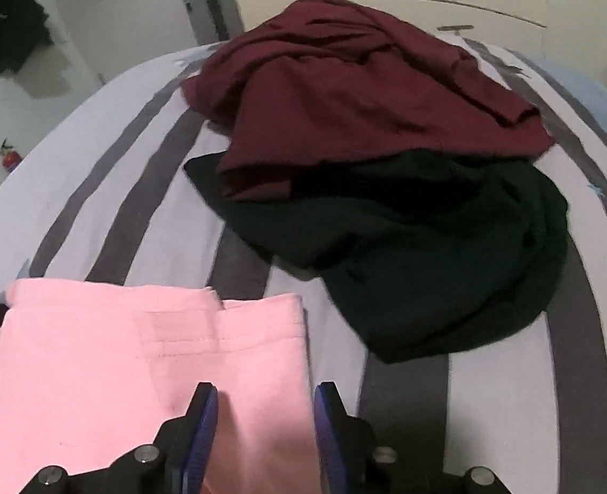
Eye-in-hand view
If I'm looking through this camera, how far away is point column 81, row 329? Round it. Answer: The camera depth at point column 81, row 329 is 16 cm.
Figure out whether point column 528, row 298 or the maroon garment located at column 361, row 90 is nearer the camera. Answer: Comparing how far the maroon garment located at column 361, row 90 and point column 528, row 298 are from the camera, the nearer is point column 528, row 298.
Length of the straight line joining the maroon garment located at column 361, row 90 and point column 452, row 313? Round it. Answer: The direct distance between the maroon garment located at column 361, row 90 and point column 452, row 313 works out to 16 cm.
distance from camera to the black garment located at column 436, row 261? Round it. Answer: The distance from the camera to the black garment located at column 436, row 261 comes out to 15 cm.
